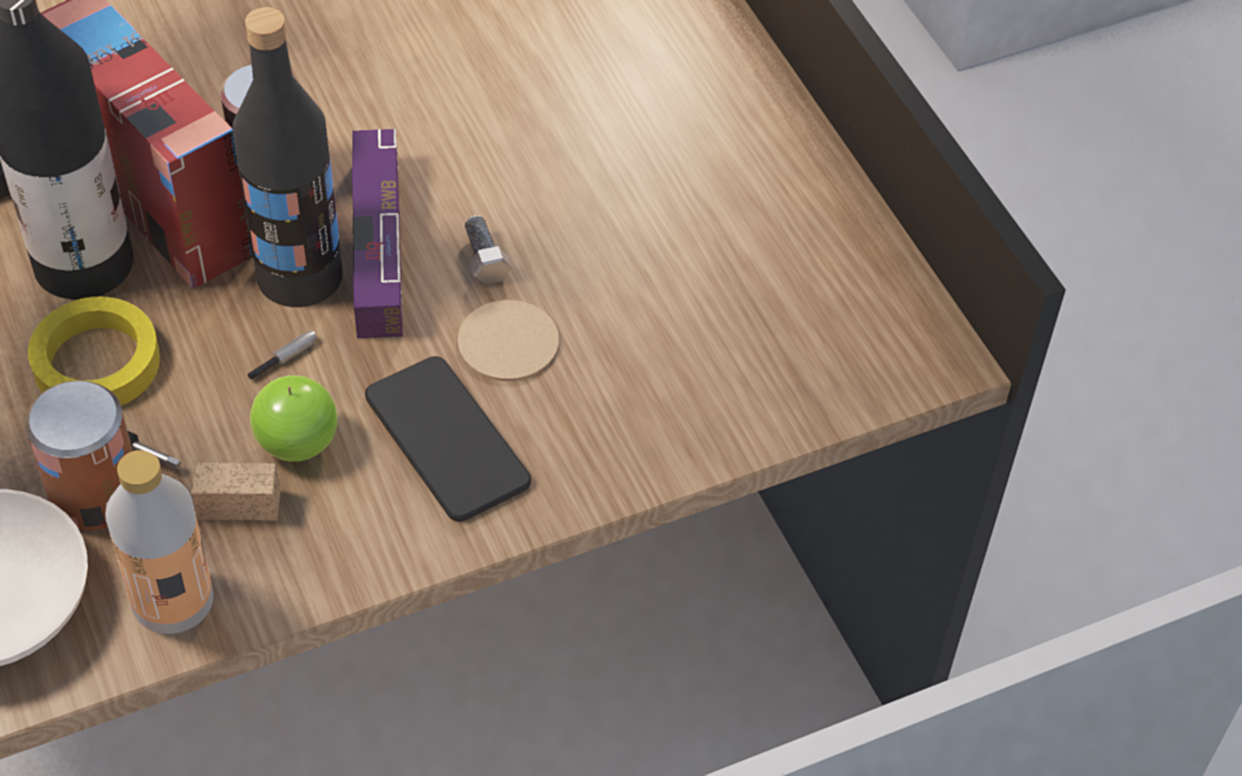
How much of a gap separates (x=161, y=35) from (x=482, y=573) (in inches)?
27.35

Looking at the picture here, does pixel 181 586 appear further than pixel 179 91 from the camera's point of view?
No

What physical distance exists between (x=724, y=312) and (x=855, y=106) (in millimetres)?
244

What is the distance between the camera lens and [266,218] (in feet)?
5.800

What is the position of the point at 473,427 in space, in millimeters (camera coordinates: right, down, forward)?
(-124, 33, 1771)

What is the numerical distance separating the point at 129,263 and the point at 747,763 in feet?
2.569

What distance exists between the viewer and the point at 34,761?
230.4 cm

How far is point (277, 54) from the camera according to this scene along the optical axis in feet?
5.421

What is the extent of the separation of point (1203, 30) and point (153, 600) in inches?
79.18

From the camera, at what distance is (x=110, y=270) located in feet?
6.044

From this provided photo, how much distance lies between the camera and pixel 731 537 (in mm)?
2511

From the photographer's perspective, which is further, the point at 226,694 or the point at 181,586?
the point at 226,694

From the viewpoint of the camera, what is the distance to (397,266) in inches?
72.09

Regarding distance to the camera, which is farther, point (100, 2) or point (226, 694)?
point (226, 694)

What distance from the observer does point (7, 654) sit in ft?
5.320

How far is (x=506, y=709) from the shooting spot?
2.361 m

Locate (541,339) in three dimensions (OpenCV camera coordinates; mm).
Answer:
(-68, -42, 1837)
